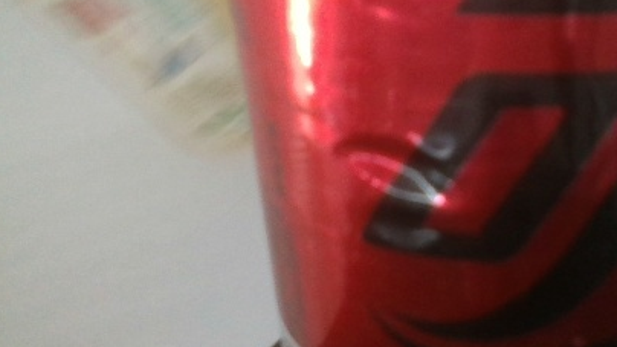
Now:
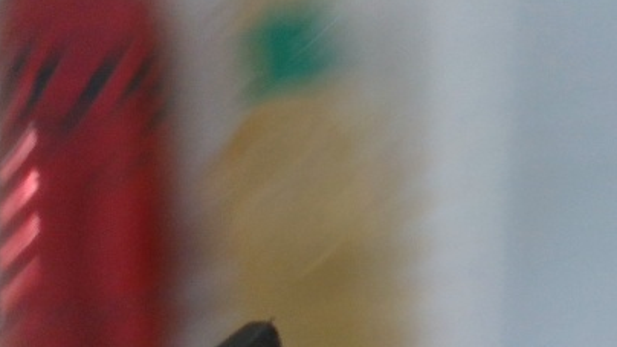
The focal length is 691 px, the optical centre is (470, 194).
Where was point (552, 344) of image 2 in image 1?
out of view
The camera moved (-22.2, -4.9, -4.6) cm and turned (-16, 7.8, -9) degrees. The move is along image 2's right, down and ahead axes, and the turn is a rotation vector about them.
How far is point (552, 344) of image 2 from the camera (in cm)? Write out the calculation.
In image 1: out of view, so can't triangulate
Estimated depth: about 33.0 cm
